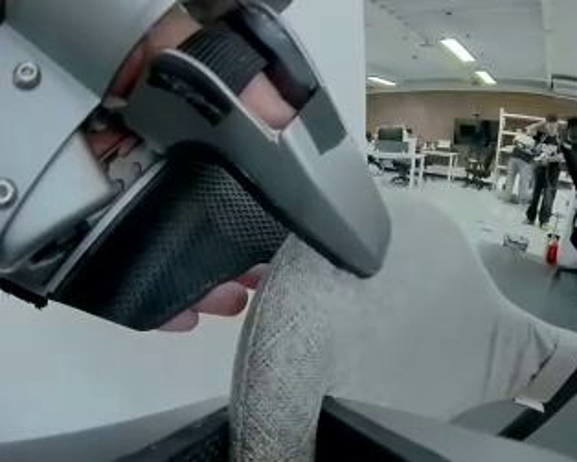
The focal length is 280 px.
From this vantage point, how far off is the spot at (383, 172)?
Roughly 5.80 metres from the viewpoint.
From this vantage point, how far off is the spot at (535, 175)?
Roughly 3.14 metres from the viewpoint.
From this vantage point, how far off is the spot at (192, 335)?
Roughly 0.58 metres from the viewpoint.
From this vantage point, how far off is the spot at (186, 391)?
Roughly 0.60 metres from the viewpoint.
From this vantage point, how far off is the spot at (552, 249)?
Roughly 1.64 metres from the viewpoint.
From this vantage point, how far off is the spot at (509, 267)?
Roughly 1.71 metres from the viewpoint.
